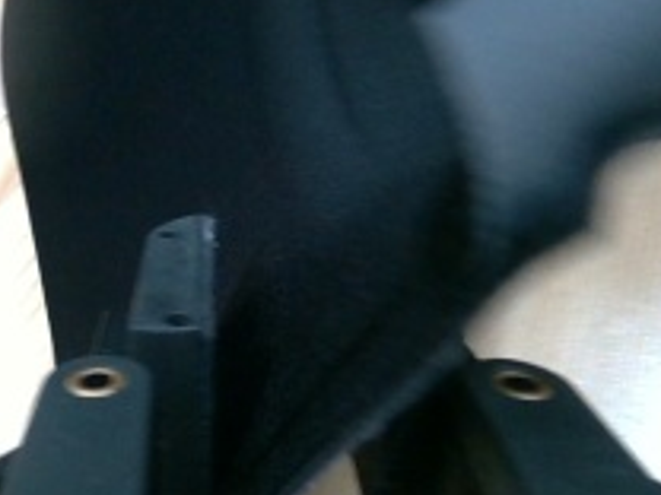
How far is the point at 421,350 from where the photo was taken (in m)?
0.073

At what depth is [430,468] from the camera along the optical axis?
0.086 m

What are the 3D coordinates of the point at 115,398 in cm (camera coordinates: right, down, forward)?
(-2.2, 1.6, 6.9)

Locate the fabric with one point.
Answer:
(243,93)

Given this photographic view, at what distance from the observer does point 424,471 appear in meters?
0.086

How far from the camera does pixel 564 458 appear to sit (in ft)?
0.225

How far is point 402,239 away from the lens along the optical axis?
0.240 ft

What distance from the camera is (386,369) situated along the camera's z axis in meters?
0.074

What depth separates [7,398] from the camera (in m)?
0.226

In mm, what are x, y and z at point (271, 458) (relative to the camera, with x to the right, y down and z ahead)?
(-7, 24, 79)

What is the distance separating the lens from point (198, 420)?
79mm
